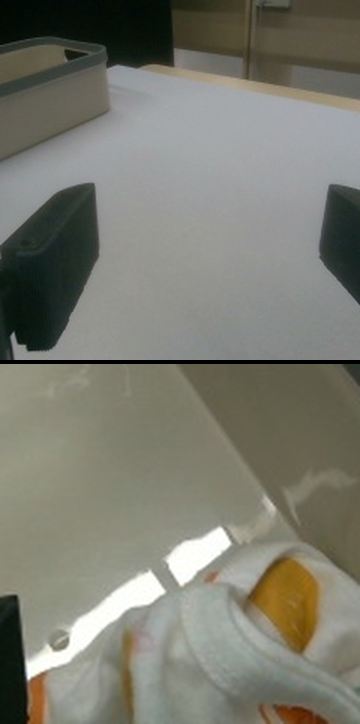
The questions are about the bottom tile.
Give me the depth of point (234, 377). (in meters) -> Roughly 0.17m.
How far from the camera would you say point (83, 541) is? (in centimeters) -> Roughly 19cm from the viewpoint.
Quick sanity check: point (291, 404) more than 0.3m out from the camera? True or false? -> false
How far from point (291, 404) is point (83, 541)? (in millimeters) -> My estimate is 85mm.
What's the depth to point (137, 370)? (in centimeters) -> Depth: 21cm.
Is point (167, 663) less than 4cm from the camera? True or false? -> false
